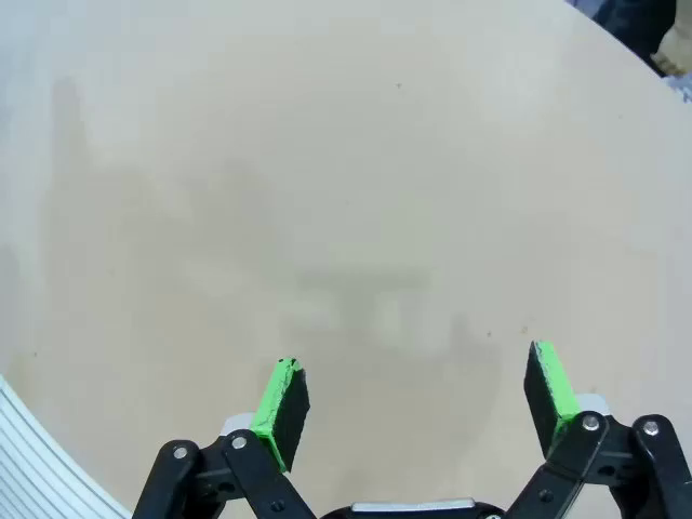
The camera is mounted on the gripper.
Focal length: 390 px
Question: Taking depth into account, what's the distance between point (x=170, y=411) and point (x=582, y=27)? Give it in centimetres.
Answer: approximately 50.8 centimetres

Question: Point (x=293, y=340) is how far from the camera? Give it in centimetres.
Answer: approximately 25.2 centimetres

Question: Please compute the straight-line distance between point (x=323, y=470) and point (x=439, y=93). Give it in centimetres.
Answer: approximately 28.9 centimetres

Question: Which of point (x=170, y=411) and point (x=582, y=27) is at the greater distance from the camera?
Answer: point (x=582, y=27)

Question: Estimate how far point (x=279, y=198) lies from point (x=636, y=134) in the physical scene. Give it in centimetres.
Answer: approximately 32.3 centimetres

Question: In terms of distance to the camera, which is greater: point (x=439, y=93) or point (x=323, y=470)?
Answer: point (x=439, y=93)

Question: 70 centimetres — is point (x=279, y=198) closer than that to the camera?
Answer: yes

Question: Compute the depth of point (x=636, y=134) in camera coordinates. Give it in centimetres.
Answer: approximately 27.5 centimetres

